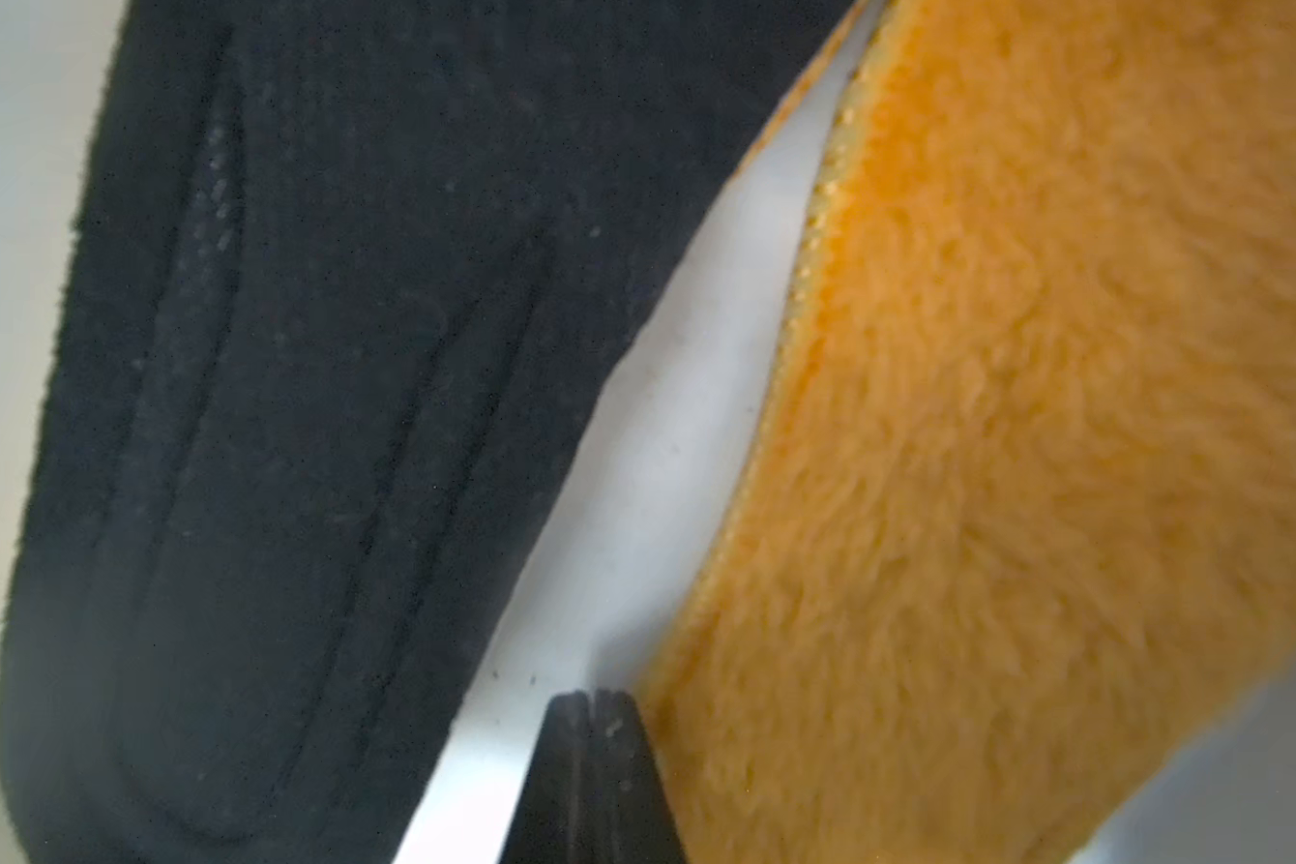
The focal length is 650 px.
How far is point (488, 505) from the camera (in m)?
0.087
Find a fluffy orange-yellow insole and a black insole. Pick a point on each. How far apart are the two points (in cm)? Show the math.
Fluffy orange-yellow insole: at (1120, 439), depth ≈ 7.8 cm
Black insole: at (475, 24), depth ≈ 7.0 cm
Offset in the image plane ≈ 8.7 cm
Depth offset = 7.8 - 7.0 = 0.8 cm
Distance = √(offset in the image plane² + depth offset²) = √(8.7² + 0.8²) = 8.7 cm
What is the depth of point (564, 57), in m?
0.070
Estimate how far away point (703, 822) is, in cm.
9.7
